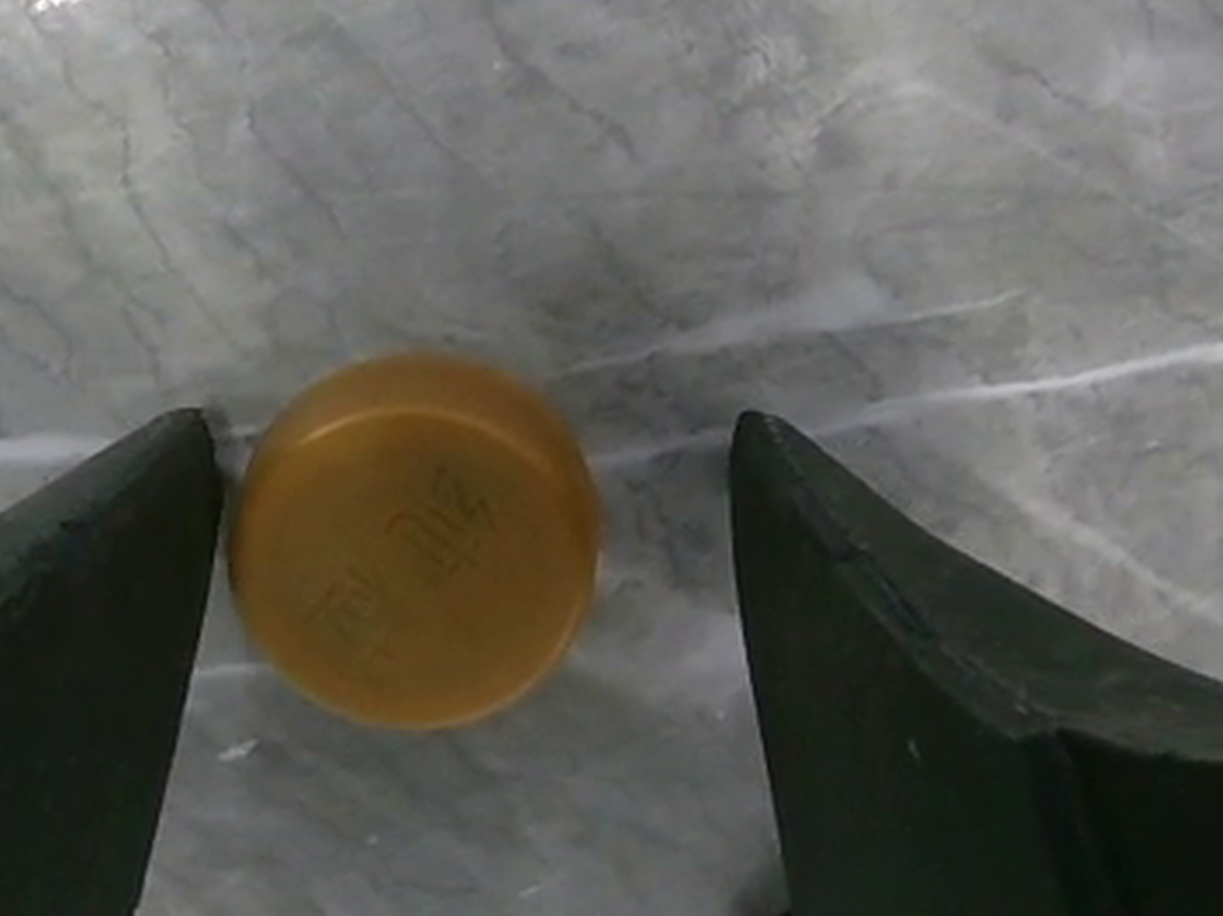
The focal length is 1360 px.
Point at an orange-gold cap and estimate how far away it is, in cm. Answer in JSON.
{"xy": [416, 540], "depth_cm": 14.2}
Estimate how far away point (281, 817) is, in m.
0.17
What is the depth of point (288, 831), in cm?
16.6
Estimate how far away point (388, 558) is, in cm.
14.3
